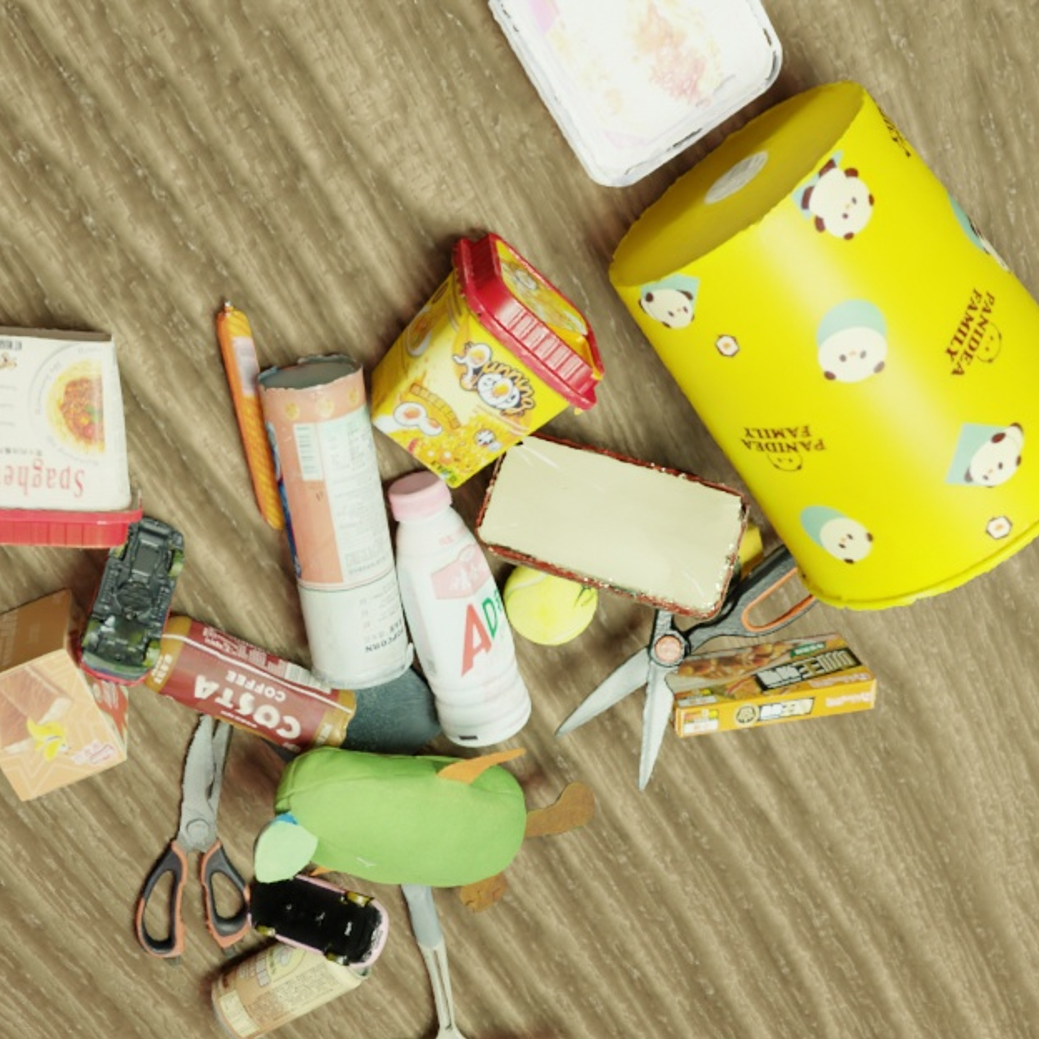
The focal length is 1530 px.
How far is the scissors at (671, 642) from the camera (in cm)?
108.5
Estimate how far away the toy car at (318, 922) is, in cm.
114.0
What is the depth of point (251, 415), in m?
0.994
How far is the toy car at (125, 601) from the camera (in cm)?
100.0
